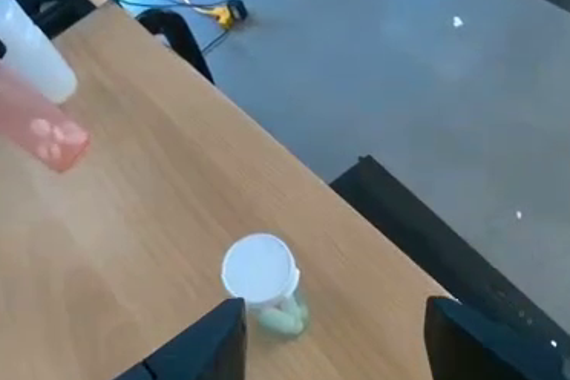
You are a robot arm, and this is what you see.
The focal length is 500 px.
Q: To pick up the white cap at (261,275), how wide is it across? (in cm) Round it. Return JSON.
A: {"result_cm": 3}
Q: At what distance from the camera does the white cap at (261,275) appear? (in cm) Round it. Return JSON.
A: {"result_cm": 18}
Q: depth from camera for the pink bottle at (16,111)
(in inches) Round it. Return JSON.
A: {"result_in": 8}
